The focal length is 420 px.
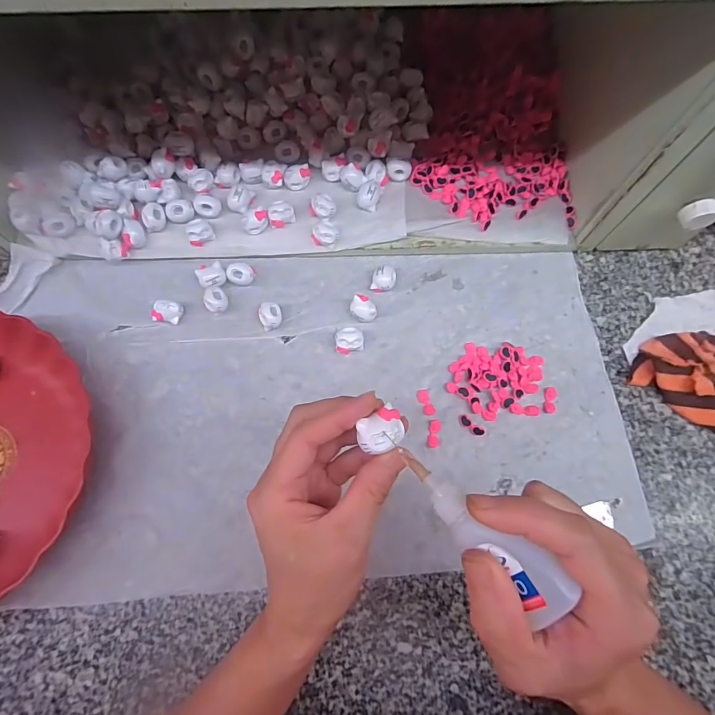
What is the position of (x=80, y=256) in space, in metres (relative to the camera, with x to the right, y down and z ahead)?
(-0.268, -0.097, 0.396)

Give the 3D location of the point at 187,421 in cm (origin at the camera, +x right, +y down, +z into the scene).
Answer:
(-15.2, 5.7, 36.6)

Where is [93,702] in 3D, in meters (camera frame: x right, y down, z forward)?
(-0.196, 0.256, 0.302)

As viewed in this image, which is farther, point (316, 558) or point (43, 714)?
point (43, 714)

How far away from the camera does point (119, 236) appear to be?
1.268ft

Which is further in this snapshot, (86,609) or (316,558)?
(86,609)

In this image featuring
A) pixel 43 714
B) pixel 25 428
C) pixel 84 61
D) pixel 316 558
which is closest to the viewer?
pixel 316 558

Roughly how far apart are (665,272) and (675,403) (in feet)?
0.45

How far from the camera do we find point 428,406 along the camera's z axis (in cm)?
37.6

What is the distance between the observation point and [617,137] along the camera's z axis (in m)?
0.37

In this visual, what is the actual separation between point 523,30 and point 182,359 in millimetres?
498

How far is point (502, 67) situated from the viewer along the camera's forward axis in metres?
0.46

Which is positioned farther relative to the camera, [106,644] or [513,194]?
[513,194]

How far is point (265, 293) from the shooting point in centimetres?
40.7

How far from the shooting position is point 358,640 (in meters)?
0.32

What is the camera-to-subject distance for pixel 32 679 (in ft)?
0.99

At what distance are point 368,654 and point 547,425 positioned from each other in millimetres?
237

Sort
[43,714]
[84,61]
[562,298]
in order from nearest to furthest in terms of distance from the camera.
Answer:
[43,714] < [562,298] < [84,61]

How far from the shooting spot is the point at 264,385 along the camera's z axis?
37.7 centimetres

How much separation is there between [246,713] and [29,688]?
20.8 centimetres

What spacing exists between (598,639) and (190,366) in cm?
34.4

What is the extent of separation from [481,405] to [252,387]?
0.20 metres

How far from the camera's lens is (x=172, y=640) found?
0.32m
